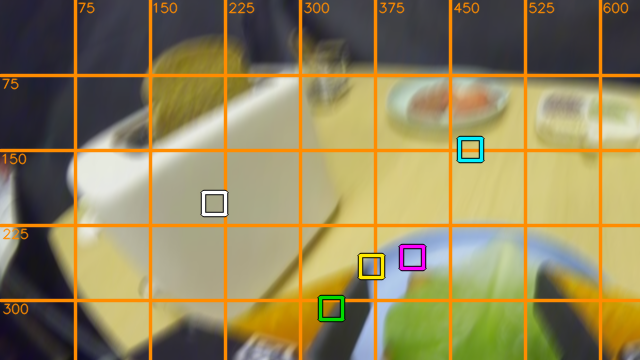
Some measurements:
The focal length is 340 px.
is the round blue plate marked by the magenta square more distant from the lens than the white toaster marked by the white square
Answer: yes
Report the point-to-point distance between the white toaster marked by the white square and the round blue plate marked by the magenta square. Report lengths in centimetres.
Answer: It comes to 16.7 cm.
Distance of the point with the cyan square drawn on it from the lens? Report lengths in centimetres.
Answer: Its depth is about 42.3 cm.
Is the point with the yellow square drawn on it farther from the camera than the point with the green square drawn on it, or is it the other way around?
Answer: Probably the point with the yellow square drawn on it.
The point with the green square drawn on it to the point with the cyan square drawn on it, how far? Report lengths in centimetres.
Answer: It comes to 37.6 cm.
